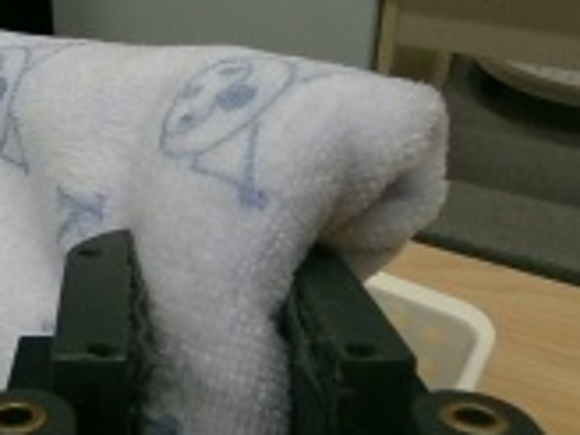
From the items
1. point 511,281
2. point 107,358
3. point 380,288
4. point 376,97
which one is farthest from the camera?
point 511,281

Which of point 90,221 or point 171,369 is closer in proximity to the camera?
point 171,369

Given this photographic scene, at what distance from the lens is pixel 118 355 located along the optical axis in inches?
2.87

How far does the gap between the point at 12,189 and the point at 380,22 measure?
130.0cm

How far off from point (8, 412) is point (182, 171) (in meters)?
0.037

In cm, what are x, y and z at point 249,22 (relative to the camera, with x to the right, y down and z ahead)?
(-8.0, -35.6, 144.0)

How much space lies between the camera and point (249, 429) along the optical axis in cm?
8.6

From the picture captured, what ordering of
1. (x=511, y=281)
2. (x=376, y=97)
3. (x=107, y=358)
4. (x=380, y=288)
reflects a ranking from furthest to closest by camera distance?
(x=511, y=281), (x=380, y=288), (x=376, y=97), (x=107, y=358)

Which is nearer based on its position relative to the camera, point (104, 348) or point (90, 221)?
point (104, 348)

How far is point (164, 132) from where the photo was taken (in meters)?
0.097

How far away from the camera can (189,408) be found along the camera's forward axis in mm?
87

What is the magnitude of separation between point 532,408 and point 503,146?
1426mm

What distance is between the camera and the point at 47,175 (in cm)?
12.0

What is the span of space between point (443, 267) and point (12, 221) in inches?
14.50

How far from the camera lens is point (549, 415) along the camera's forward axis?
0.377 m

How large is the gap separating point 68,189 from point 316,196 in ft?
0.141

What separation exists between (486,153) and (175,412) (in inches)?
66.46

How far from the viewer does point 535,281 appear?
46.0 centimetres

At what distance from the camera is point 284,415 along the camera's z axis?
89mm

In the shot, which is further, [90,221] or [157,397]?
[90,221]

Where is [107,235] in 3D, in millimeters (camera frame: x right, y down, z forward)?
(-24, 2, 100)

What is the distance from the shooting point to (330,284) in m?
0.091

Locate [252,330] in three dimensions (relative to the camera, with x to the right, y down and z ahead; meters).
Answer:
(-0.005, 0.013, 0.090)
